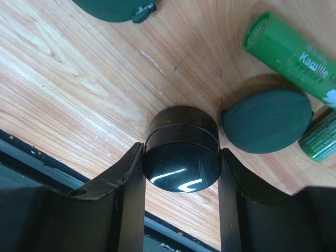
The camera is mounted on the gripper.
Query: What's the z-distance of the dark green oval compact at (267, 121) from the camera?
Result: Roughly 126 millimetres.
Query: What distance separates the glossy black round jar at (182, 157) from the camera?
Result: It's roughly 120 millimetres from the lens.
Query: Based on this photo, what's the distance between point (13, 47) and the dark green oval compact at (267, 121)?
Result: Close to 145 millimetres.
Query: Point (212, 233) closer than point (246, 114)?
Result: No
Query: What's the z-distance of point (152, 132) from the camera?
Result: Depth: 133 millimetres.
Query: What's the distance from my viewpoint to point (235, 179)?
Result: 89 millimetres or so.
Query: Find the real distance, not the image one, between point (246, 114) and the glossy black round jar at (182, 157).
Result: Best guess: 43 millimetres.
